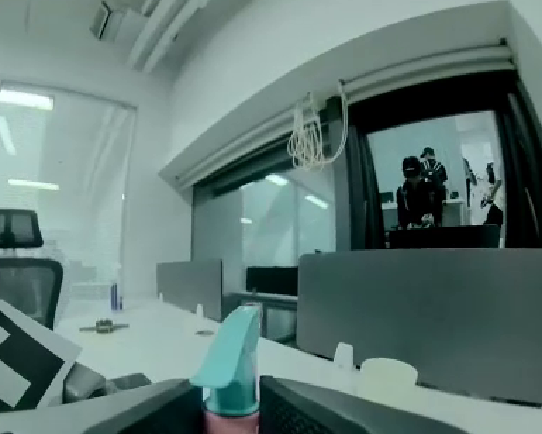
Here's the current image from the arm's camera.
Could you estimate how far the spot at <278, 285> is from the camera?
Answer: Its depth is about 1519 millimeters.
I'd like to know the distance between the spot at <421, 227> and the spot at <224, 113>.
Answer: My estimate is 1111 millimeters.
What is the Euclidean distance between the spot at <373, 317> and the spot at <403, 206>?
Answer: approx 798 millimeters
